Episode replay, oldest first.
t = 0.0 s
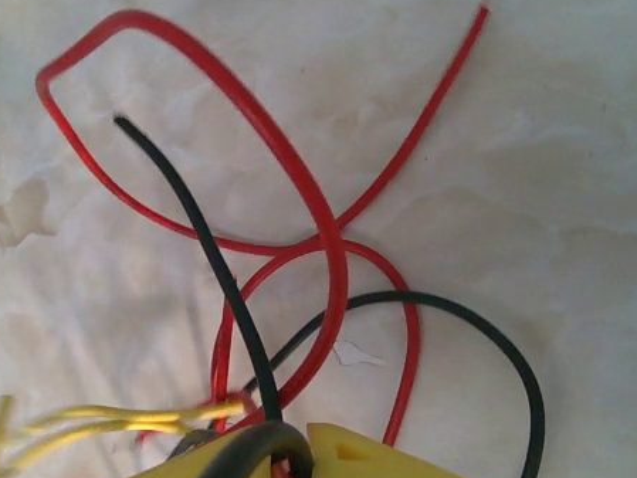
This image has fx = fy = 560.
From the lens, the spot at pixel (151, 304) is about 198 mm away.
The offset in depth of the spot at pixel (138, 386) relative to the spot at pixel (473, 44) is 47 mm.
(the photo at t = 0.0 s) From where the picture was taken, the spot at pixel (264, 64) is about 181 mm away.
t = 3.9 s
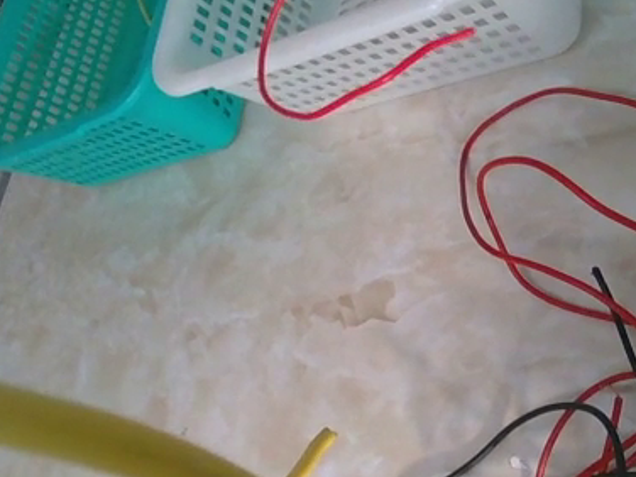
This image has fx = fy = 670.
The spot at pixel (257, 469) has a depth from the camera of 384 mm.
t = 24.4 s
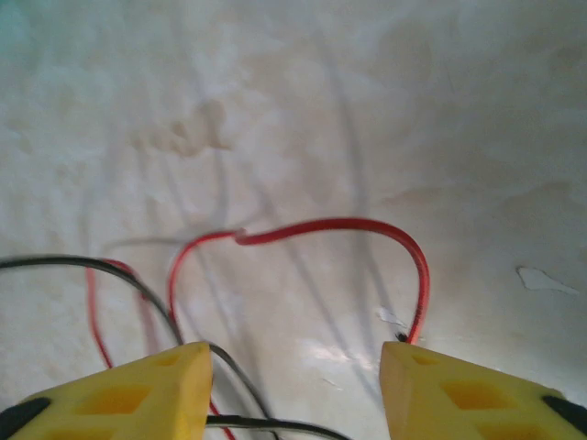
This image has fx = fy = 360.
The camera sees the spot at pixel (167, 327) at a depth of 213 mm.
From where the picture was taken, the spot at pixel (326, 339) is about 155 mm away.
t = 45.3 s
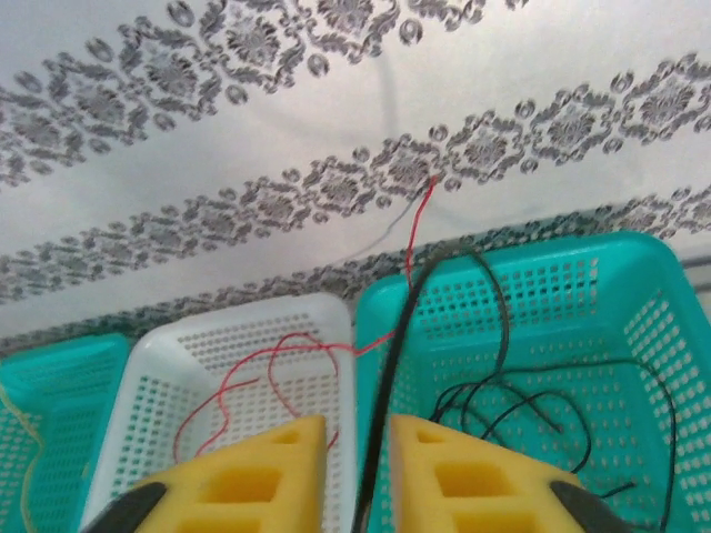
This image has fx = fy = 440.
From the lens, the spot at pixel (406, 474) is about 68 mm away.
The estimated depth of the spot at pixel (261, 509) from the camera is 58 mm.
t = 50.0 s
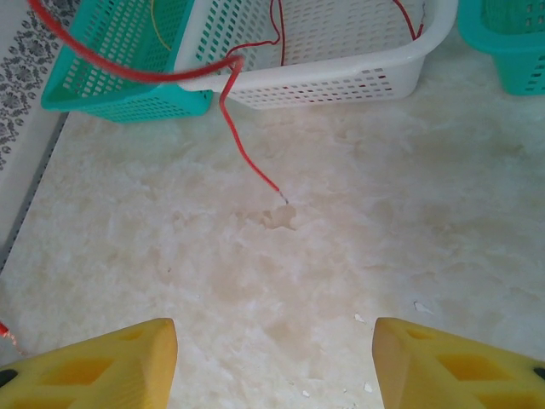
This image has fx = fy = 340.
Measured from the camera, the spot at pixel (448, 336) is 77 mm away.
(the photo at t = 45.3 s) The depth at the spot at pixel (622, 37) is 253 mm.
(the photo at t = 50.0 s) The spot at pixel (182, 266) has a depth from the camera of 399 mm.
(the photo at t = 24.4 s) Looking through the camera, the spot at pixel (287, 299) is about 165 mm away.
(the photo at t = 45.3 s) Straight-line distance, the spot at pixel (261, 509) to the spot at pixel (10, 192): 421 mm.
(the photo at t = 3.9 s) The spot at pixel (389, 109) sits 431 mm from the camera.
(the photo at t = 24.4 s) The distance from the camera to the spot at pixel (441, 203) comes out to 127 mm.
